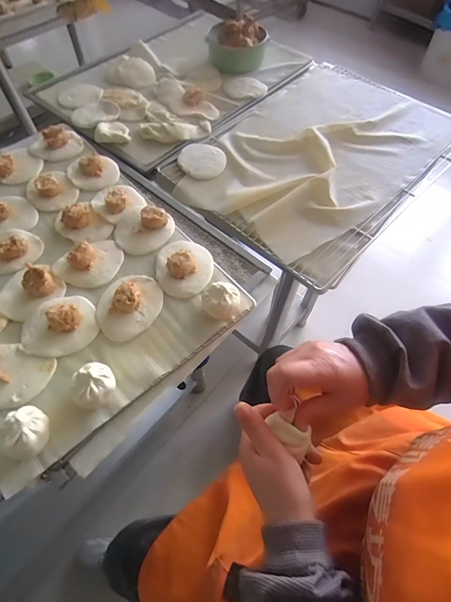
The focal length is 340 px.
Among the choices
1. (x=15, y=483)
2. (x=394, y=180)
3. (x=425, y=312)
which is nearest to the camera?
(x=425, y=312)

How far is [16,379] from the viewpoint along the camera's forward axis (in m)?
0.432

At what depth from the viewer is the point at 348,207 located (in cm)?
60.5

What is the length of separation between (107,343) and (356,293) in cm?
181.7

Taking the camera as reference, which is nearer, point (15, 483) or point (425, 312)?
point (425, 312)

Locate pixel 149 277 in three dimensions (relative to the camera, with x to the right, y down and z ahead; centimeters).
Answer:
(-11.6, -3.6, 52.6)

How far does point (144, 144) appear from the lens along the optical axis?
0.717 meters

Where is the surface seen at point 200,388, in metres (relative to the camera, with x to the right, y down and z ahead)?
(-0.086, 0.304, 1.201)

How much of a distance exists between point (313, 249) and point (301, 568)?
433 millimetres

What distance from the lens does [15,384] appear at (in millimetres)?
429

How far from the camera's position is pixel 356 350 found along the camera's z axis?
33.6 cm

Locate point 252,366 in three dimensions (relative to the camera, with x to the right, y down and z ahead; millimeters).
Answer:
(95, 233, 1226)

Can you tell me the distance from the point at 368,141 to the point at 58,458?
0.784 meters

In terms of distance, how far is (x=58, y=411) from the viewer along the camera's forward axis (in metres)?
0.419

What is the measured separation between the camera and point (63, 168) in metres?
0.676

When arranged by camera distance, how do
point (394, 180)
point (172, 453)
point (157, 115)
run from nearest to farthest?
point (394, 180) < point (157, 115) < point (172, 453)

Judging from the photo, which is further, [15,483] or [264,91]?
[264,91]

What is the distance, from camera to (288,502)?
0.932ft

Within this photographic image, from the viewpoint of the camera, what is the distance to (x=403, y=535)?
0.230m

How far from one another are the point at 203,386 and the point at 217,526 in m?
0.630

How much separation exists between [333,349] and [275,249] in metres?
0.262

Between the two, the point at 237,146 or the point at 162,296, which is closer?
the point at 162,296

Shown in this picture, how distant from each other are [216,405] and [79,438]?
2.774ft
